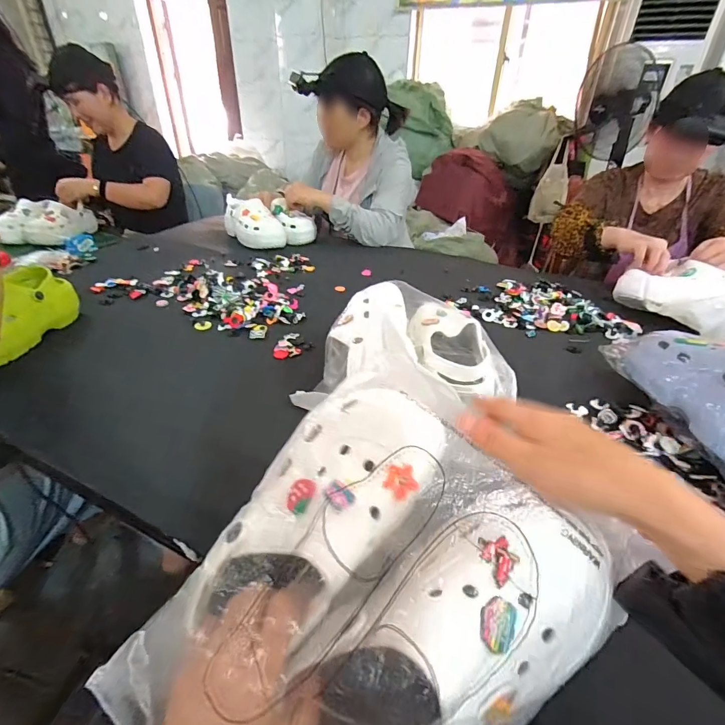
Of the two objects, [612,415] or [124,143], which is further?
[124,143]

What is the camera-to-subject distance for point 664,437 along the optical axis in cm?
50.2

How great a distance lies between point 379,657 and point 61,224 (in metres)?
1.706

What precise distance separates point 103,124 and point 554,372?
1754 mm

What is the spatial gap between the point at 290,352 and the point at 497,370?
0.342m

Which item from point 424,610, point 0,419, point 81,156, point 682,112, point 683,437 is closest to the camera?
point 424,610

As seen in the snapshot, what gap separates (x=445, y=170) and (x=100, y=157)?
1779 mm

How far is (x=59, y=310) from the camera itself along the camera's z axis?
27.96 inches

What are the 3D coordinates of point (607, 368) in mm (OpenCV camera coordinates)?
(412, 11, 657)

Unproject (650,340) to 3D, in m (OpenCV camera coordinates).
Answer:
(0.418, -0.032, 0.567)

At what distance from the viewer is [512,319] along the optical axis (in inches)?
31.33

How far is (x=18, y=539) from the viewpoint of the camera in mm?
613

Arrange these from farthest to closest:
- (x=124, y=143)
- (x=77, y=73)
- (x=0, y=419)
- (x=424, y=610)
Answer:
(x=124, y=143) > (x=77, y=73) > (x=0, y=419) > (x=424, y=610)

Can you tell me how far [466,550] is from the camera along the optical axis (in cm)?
25.2

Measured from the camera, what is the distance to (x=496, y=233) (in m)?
2.490

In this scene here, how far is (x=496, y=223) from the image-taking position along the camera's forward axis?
95.76 inches

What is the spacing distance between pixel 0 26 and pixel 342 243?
1602mm

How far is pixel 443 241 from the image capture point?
189.4 cm

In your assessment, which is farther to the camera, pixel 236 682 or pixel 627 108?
pixel 627 108

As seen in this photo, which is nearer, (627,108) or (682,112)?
(682,112)

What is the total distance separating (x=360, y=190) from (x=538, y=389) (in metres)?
0.917

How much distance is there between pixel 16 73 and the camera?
4.980ft

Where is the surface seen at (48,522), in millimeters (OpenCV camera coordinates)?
(-545, 278, 678)
